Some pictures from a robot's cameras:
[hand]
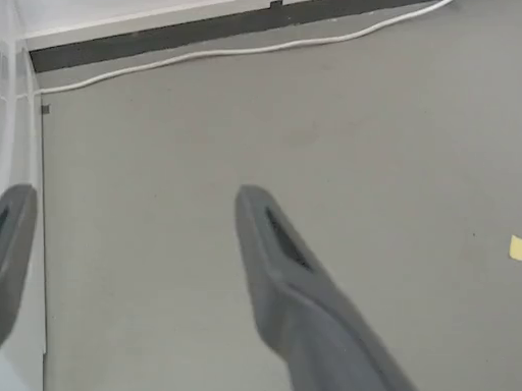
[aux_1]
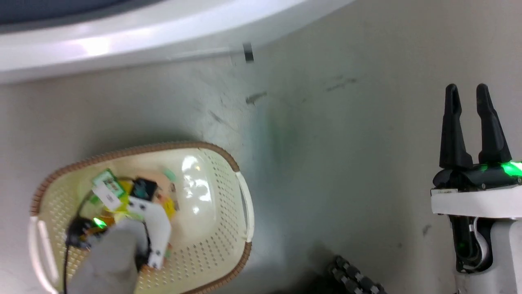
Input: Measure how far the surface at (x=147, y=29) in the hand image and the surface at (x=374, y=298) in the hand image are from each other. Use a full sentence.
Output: As the crow flies, the surface at (x=147, y=29) in the hand image to the surface at (x=374, y=298) in the hand image is 49.6 cm.
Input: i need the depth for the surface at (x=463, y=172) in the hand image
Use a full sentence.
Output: The distance between the lens and the surface at (x=463, y=172) in the hand image is 66.2 cm.
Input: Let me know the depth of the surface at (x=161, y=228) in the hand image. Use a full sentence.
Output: Measured from the camera, the surface at (x=161, y=228) in the hand image is 57.5 cm away.
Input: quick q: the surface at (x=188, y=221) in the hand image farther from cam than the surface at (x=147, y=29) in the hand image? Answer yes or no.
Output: No
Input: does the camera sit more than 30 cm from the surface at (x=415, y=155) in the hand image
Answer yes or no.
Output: Yes
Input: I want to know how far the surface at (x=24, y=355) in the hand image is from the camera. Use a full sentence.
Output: The camera depth at the surface at (x=24, y=355) in the hand image is 37.3 cm.
